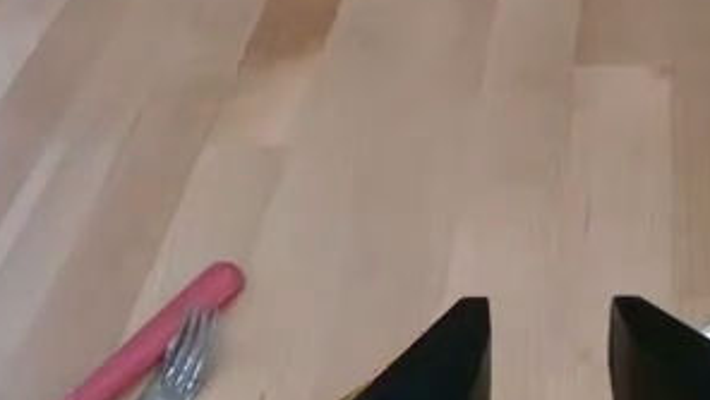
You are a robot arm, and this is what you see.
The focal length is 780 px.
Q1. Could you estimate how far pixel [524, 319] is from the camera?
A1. Estimated at 31.2 cm.

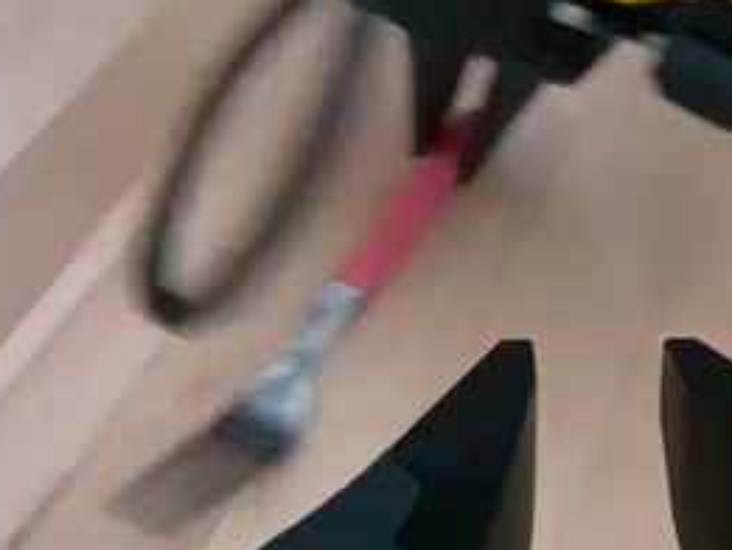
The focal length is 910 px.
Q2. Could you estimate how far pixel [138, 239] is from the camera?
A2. Estimated at 33.4 cm.

